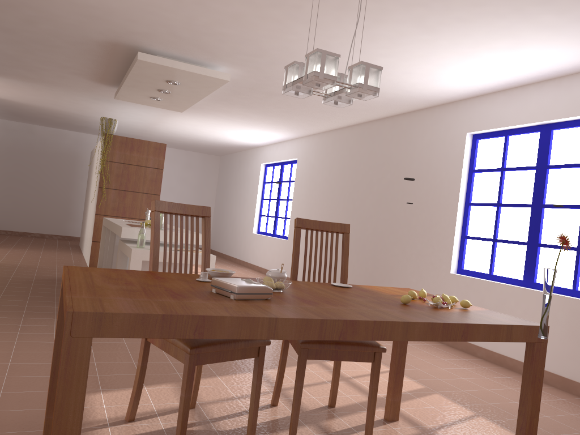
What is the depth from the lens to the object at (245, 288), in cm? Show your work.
Edge pixels: (212, 288), (272, 289)
True size parallel to the image plane ≈ 22.7 cm
Apparent size = √((272 - 212)² + (289 - 288)²) = 60 px
Focal length ≈ 500 px
Distance from the camera = focal length × true size / apparent size = 500 × 22.7 / 60 = 189.2 cm
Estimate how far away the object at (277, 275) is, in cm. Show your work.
Edge pixels: (266, 275), (286, 275)
True size parallel to the image plane ≈ 9.3 cm
Apparent size = 286 - 266 = 20 px
Distance from the camera = focal length × true size / apparent size = 500 × 9.3 / 20 = 232.5 cm
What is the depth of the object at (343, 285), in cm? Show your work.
Edge pixels: (331, 283), (352, 286)
True size parallel to the image plane ≈ 10.8 cm
Apparent size = √((352 - 331)² + (286 - 283)²) = 21 px
Distance from the camera = focal length × true size / apparent size = 500 × 10.8 / 21 = 257.1 cm
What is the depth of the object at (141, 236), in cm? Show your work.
Edge pixels: (143, 221), (140, 247)
True size parallel to the image plane ≈ 23.6 cm
Apparent size = √((143 - 140)² + (247 - 221)²) = 26 px
Distance from the camera = focal length × true size / apparent size = 500 × 23.6 / 26 = 453.8 cm
